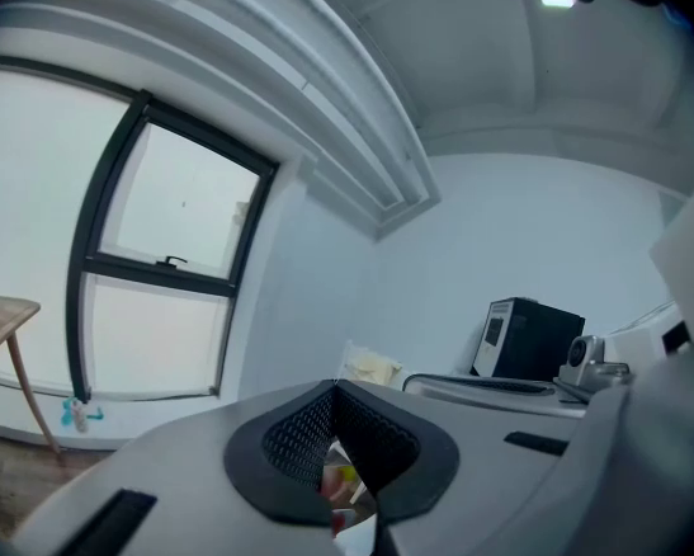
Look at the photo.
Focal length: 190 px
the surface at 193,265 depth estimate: 913 millimetres
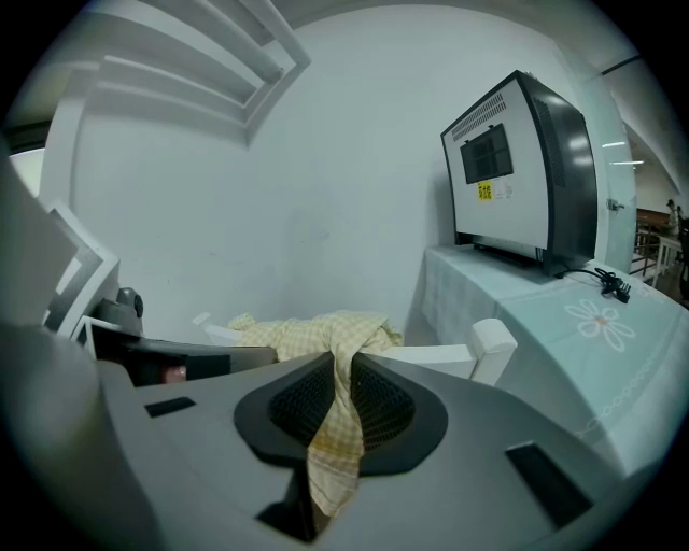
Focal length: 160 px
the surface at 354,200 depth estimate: 785 millimetres
